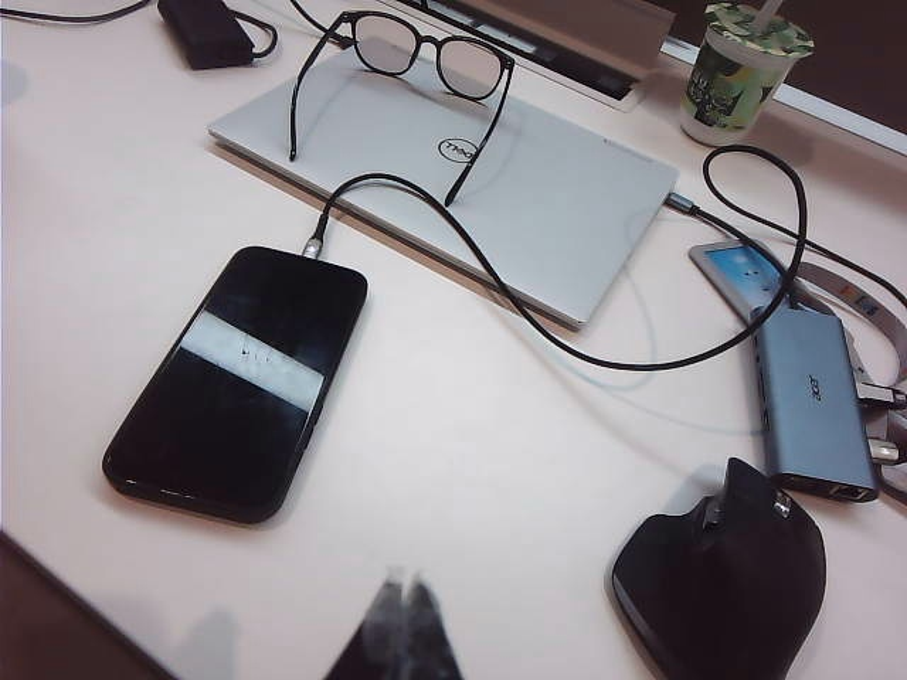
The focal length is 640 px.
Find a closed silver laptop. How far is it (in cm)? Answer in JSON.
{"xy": [454, 170], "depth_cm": 46.9}
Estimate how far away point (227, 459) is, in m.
0.29
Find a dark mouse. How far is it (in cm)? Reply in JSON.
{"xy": [723, 581], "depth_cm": 26.3}
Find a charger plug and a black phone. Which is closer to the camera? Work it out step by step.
Charger plug: at (312, 248), depth ≈ 39.6 cm
Black phone: at (234, 380), depth ≈ 32.3 cm
Compare the depths: 32.3 < 39.6
Closer: black phone
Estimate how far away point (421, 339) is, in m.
0.38
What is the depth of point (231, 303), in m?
0.35
